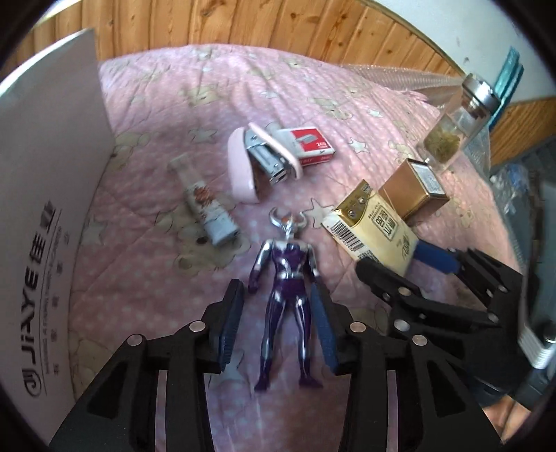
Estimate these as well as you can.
Operator: ok so the surface at column 390, row 300 and the surface at column 401, row 352, which one is further away from the camera in this shot
Format: JSON
Robot: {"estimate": "surface at column 390, row 300"}
Operator: Estimate the distance between the camera and the surface at column 301, row 270. Measure in millimetres. Format: JSON
Robot: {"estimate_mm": 127}
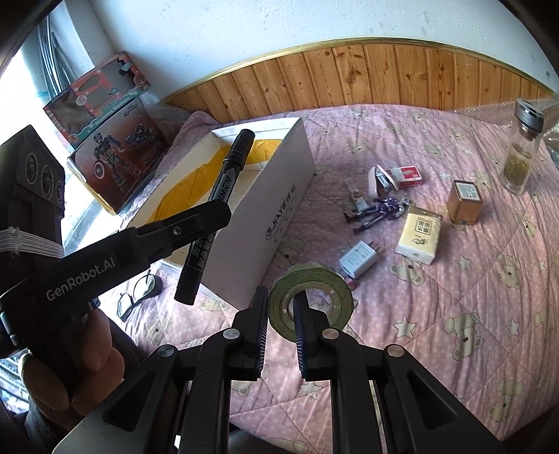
Operator: ok so the surface at column 367, row 158 and the surface at column 450, row 272, which one is further away from the camera in this shot
Format: JSON
Robot: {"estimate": "surface at column 367, row 158"}
Operator: Estimate the distance between the camera and the surface at column 243, row 241. Measure in millimetres. Format: JSON
Robot: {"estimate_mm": 247}
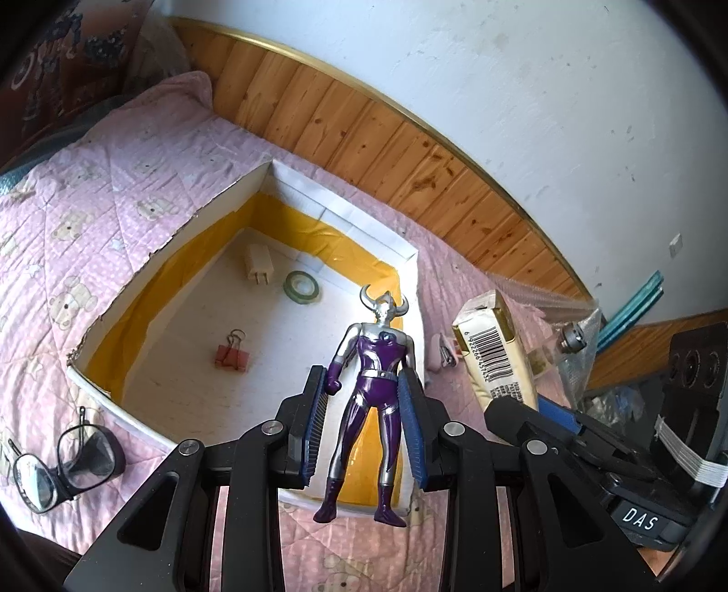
Operator: ok so the surface at column 461, row 148 and the surface at column 333, row 440, which one is further away from the camera in this shot
Format: JSON
Robot: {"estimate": "surface at column 461, row 148"}
Operator: Estimate the distance between the camera and the surface at column 485, row 493. Measure in millimetres. Format: JSON
Robot: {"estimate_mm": 51}
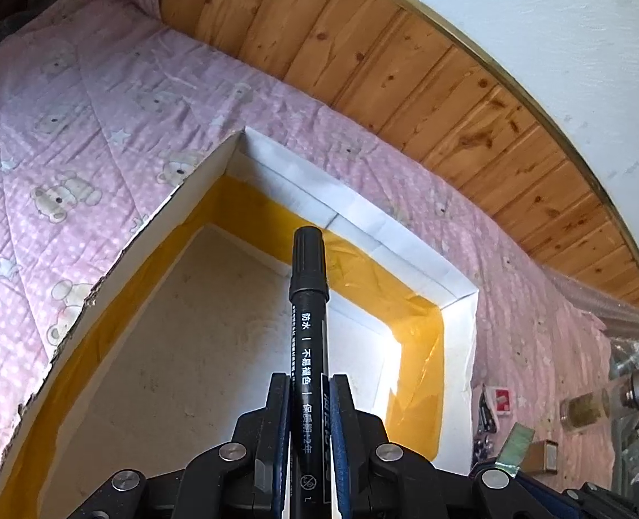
Operator: ok so the surface at column 193, row 329 and the surface at column 164, row 46, which one is further away from the camera in this shot
Format: JSON
Robot: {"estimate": "surface at column 164, row 46"}
Operator: Estimate the distance between the camera and the surface at column 309, row 203. Measure in millimetres. Format: JSON
Robot: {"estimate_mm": 253}
